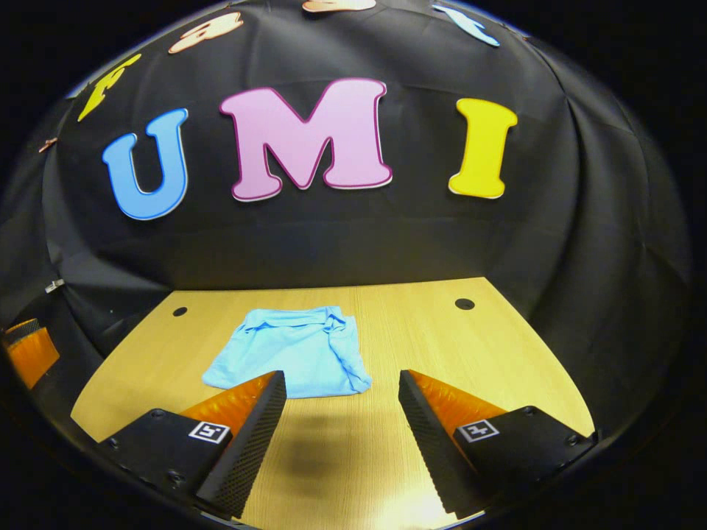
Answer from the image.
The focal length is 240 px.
the point at [353, 273] further from lens than the shirt at [292, 352]
Answer: yes
Give me the depth of the point at [293, 336]. Measure in centimeters. A rough figure will do.
Answer: 48cm
Estimate the true distance between the shirt at [292, 352] and the point at [350, 126]. Measure in centimeters. A rough figure will do.
Answer: 53cm
Say the depth of the point at [293, 193]. Measure in centimeters. A rough figure will do.
Answer: 48cm
Which is closer to the camera if you compare the point at [262, 258] and the point at [350, 126]?
Answer: the point at [350, 126]
Along the viewing direction, how far away is the point at [488, 305]? Measure in centimeters. A rough figure will do.
Answer: 52cm
